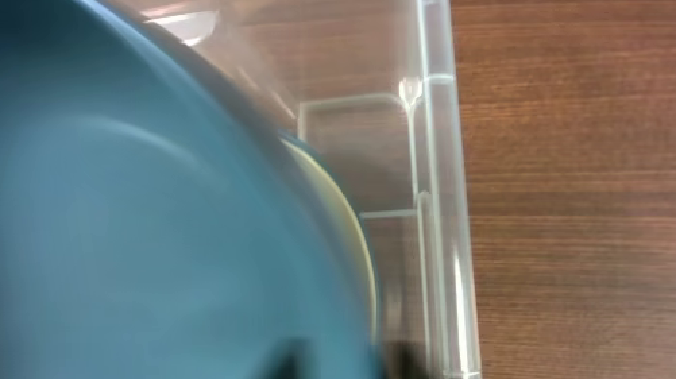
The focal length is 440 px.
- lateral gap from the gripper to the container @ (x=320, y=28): left 28 millimetres
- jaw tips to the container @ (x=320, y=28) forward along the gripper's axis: 240 millimetres
